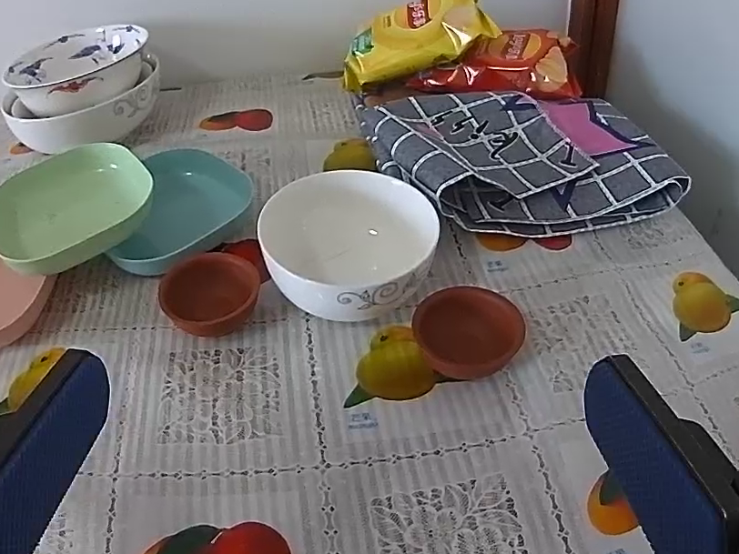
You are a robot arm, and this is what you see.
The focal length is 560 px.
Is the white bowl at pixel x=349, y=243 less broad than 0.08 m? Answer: Nope
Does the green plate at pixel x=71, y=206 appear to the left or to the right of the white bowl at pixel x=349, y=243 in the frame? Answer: left
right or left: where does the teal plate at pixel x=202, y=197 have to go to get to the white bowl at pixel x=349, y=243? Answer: right
